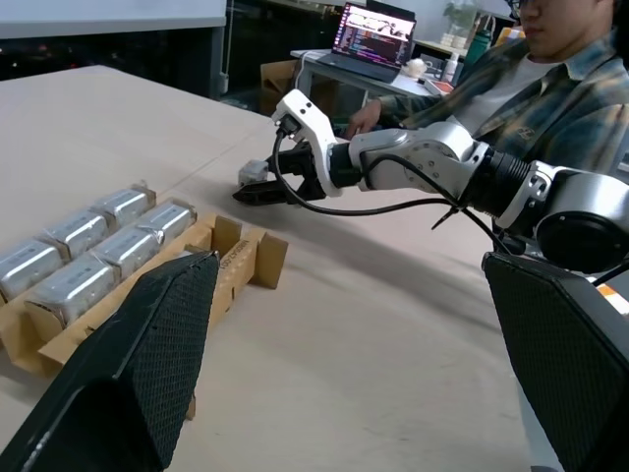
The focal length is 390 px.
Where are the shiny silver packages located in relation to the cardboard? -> The shiny silver packages are in an open cardboard container.
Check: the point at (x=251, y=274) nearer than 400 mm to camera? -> Yes.
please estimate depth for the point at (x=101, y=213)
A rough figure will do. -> 314 mm.
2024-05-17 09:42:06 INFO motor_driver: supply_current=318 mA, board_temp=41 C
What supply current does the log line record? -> 318 mA
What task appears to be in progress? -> A robotic arm handling a small object
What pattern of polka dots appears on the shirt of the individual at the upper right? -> The shirt does not have polka dots; it has a plaid pattern.
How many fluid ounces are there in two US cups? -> 16 fluid ounces
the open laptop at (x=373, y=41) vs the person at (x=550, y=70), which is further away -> The open laptop.
